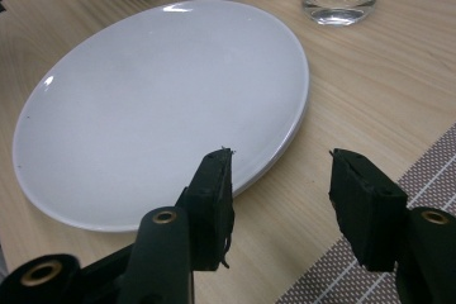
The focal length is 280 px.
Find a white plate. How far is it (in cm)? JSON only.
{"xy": [183, 85], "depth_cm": 21.4}
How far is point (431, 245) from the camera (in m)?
0.06
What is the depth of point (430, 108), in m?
0.17
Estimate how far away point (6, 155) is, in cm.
20.8
